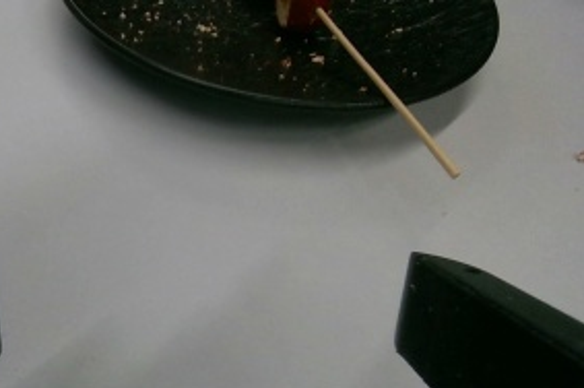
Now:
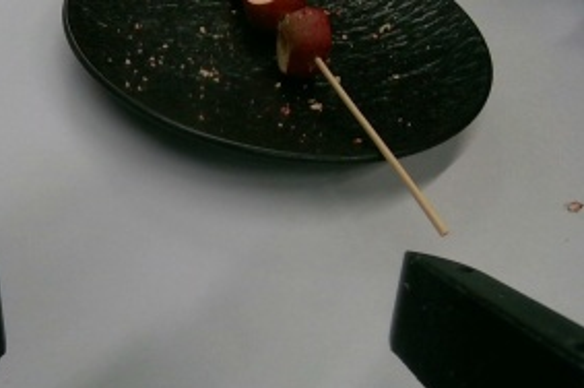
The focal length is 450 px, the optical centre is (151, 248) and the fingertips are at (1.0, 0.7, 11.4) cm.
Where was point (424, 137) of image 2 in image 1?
[430, 85]
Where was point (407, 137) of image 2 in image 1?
[413, 85]
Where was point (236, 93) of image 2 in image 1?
[235, 47]
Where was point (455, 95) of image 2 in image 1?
[460, 46]
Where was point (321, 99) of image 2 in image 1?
[323, 52]
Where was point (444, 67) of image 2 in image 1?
[449, 19]
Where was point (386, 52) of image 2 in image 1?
[388, 7]
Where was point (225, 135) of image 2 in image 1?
[226, 84]
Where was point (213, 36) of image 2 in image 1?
out of view
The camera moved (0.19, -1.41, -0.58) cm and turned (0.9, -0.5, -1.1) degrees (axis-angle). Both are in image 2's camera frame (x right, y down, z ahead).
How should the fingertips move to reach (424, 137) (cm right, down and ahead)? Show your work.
Match in image 1: (430, 85)
Lens distortion: small
Corrected for the turn = (430, 85) rotated by (-0.9, 0.5, 1.1) degrees = (437, 97)
Parallax in y = 97 - 137 = -40 px
Pixels from centre = 97 - 248 = -151 px
Depth = (focal length * move down - pixels from centre * move ahead) / parallax = (450 * (-1.41) - (-151) * (-0.58)) / (-40) = (-634.5 - 87.58) / (-40) = -722.08 / (-40) = 18.1 cm
Right of the camera = (x - centre x) * depth / focal length = (424 - 151) * 18.1 / 450 = 11.0 cm
Down from the camera = (y - centre y) * depth / focal length = (137 - 248) * 18.1 / 450 = -4.5 cm
From the fingertips = (right, down, depth) - fingertips = (11.0, -4.5, 18.1) - (1.0, 0.7, 11.4) = (10.0, -5.2, 6.7) cm
Between the fingers? no
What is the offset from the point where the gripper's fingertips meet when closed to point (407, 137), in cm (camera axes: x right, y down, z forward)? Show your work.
Match in image 1: (413, 85)
Lens distortion: small
Corrected for the turn = (413, 85) rotated by (-0.9, 0.5, 1.1) degrees = (420, 97)
Parallax in y = 97 - 137 = -40 px
Pixels from centre = 97 - 248 = -151 px
Depth = (focal length * move down - pixels from centre * move ahead) / parallax = (450 * (-1.41) - (-151) * (-0.58)) / (-40) = (-634.5 - 87.58) / (-40) = -722.08 / (-40) = 18.1 cm
Right of the camera = (x - centre x) * depth / focal length = (407 - 151) * 18.1 / 450 = 10.3 cm
Down from the camera = (y - centre y) * depth / focal length = (137 - 248) * 18.1 / 450 = -4.5 cm
From the fingertips = (right, down, depth) - fingertips = (10.3, -4.5, 18.1) - (1.0, 0.7, 11.4) = (9.3, -5.2, 6.7) cm
Between the fingers? no
